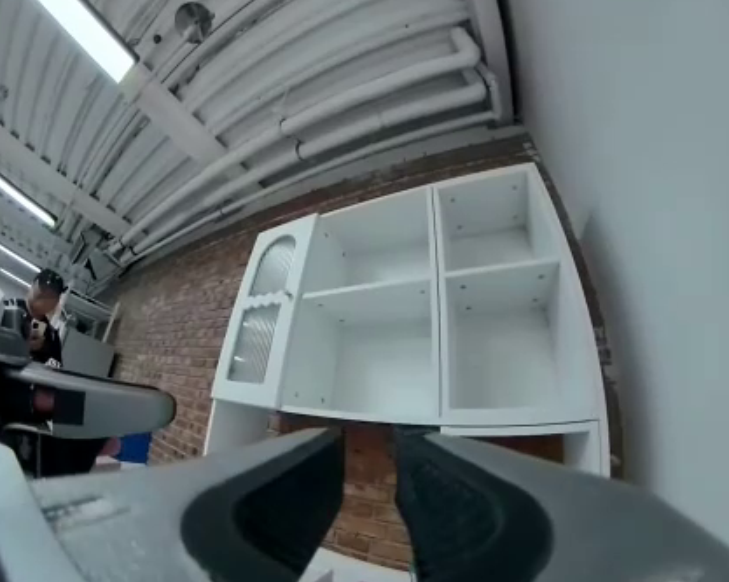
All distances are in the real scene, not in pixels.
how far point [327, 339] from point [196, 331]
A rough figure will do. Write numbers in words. one hundred fifteen centimetres
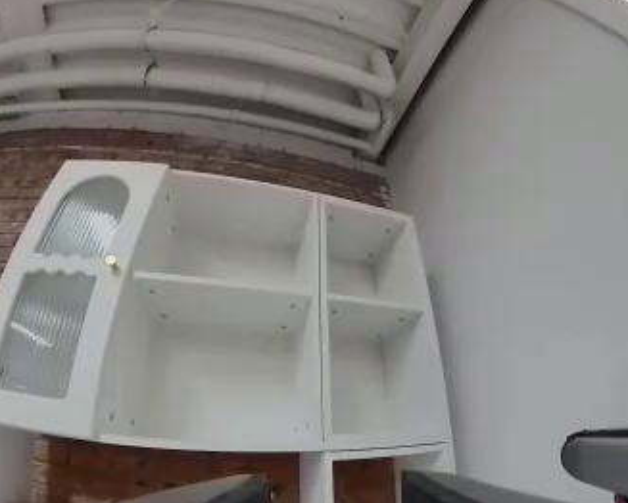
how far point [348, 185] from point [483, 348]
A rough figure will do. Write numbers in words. one hundred two centimetres
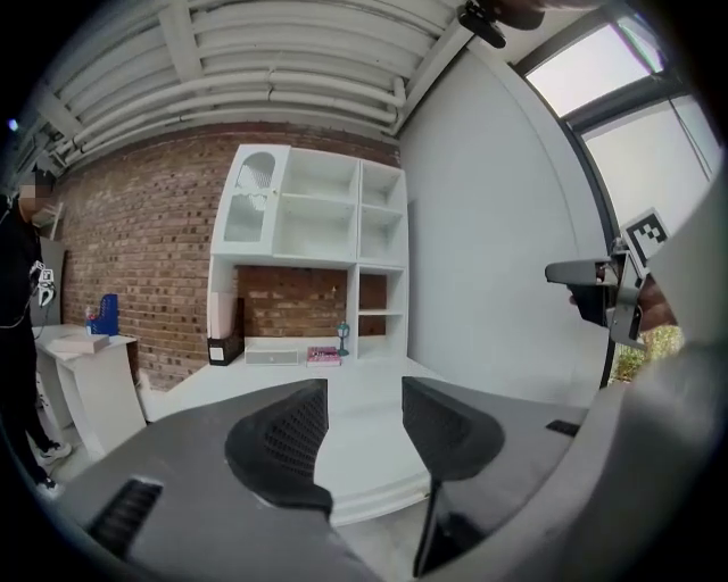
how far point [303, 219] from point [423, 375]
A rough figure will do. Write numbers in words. one hundred eight centimetres
